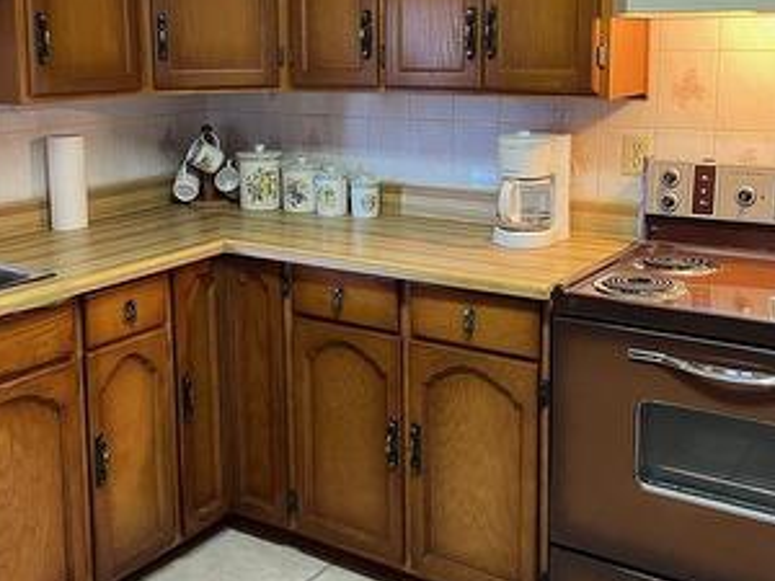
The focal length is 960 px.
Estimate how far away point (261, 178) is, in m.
3.127
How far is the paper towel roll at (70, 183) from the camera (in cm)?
284.2
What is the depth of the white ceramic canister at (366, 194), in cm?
294.9
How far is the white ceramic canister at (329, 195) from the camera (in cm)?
299.0
